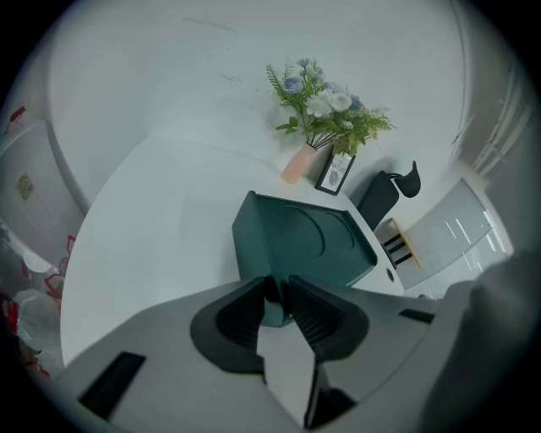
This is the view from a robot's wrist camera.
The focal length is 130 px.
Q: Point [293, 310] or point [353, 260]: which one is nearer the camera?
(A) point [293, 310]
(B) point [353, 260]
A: A
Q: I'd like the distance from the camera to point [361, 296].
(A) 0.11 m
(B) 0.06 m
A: B
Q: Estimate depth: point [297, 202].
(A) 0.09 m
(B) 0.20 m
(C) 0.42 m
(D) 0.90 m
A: B
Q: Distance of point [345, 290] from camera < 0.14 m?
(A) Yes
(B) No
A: A
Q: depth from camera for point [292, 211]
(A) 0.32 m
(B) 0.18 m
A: B
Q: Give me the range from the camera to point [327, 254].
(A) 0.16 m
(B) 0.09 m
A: A
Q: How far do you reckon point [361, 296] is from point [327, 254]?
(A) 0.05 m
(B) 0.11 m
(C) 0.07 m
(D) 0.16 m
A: B
